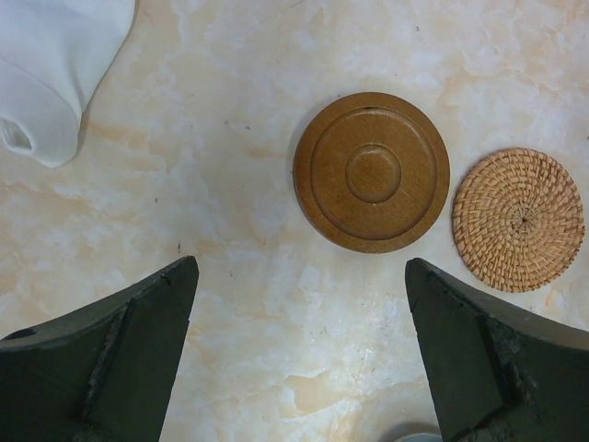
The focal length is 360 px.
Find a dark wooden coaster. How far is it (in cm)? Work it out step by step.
Location: (372, 171)
Edges: (316, 117), (427, 228)
Apparent size = √((427 - 316)² + (228 - 117)²) = 157 px
Actual size ≈ 10.7 cm
Distance = focal length · actual size / apparent size = 360 · 10.7 / 157 = 24.5 cm
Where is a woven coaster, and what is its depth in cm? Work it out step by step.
Location: (518, 219)
Edges: (486, 156), (548, 281)
Apparent size = √((548 - 486)² + (281 - 156)²) = 140 px
Actual size ≈ 10.6 cm
Distance = focal length · actual size / apparent size = 360 · 10.6 / 140 = 27.3 cm
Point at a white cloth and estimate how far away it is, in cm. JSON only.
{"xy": [55, 64], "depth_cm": 20.5}
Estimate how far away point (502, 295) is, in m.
0.27
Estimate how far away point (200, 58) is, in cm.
23.7
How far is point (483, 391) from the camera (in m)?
0.09
